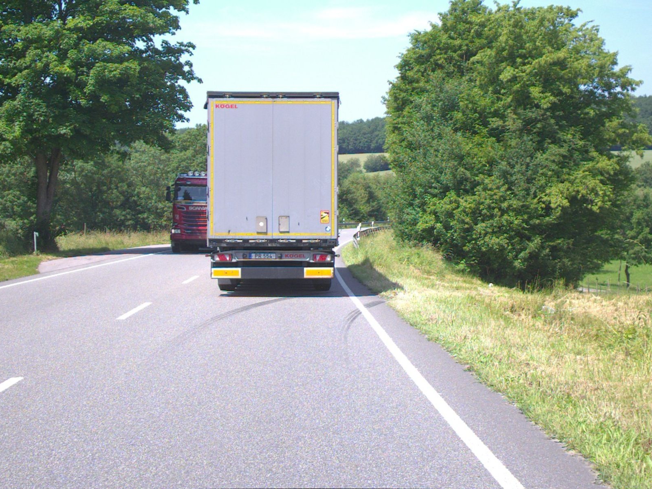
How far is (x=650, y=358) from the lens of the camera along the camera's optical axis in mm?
14678

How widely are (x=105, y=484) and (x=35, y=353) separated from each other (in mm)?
7631

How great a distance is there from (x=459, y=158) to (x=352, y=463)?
44.7 m

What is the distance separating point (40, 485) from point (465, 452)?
2807mm

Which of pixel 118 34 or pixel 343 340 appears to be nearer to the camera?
pixel 343 340

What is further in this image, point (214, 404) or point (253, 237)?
point (253, 237)

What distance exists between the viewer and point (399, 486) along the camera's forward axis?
7.92 metres

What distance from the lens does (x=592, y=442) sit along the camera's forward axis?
9.14m

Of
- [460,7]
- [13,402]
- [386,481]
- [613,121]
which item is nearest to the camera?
[386,481]

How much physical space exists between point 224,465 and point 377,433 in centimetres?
164

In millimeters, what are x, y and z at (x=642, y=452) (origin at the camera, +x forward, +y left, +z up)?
(8554, -1929, -1265)

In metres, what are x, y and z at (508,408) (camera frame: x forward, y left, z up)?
(11.15, -1.46, -1.30)

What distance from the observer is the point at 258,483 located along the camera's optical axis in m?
8.01

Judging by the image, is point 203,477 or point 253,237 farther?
point 253,237

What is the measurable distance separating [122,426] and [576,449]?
10.8 ft

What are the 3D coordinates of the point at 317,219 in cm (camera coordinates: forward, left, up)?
(2611, 15, 46)

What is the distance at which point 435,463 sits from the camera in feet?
28.6

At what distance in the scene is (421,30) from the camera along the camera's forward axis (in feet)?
199

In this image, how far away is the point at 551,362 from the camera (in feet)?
46.9

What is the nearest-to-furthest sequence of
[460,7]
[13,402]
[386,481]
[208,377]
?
[386,481] → [13,402] → [208,377] → [460,7]

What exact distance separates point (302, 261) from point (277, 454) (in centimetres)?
1975

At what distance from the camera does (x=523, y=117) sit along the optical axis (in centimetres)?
5224

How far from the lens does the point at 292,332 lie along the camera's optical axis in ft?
60.2
